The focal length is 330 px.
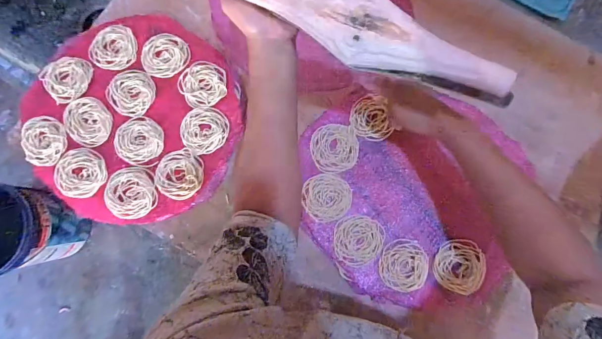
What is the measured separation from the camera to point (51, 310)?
1.362 metres

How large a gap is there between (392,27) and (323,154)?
24.6 cm

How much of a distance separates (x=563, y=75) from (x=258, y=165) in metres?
0.530

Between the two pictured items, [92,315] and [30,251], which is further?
[92,315]

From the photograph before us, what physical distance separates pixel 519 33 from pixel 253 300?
0.586 metres

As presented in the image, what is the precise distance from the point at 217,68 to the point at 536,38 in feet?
1.747

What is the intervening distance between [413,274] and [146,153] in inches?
17.86

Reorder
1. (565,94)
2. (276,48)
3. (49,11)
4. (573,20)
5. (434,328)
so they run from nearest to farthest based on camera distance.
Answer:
(276,48) < (434,328) < (565,94) < (573,20) < (49,11)

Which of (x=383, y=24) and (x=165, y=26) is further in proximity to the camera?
(x=165, y=26)

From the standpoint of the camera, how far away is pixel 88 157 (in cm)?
51.3

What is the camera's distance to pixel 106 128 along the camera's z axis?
0.523 metres

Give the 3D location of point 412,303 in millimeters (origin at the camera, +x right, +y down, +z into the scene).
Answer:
(166, 200, 494)

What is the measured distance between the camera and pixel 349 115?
539mm

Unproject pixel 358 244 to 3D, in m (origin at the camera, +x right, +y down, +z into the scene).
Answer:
(0.089, 0.115, 0.508)

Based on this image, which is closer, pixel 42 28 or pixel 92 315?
pixel 42 28

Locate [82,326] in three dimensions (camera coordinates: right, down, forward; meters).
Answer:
(-0.913, 0.656, 1.383)

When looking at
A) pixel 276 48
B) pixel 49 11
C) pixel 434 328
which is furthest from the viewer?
pixel 49 11

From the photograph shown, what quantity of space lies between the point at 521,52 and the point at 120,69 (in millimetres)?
656

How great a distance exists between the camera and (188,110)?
531 millimetres

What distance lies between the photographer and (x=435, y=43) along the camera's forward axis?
307 millimetres

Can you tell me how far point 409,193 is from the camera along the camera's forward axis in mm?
521

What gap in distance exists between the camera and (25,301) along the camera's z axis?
1.334 m

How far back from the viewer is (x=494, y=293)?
0.498m
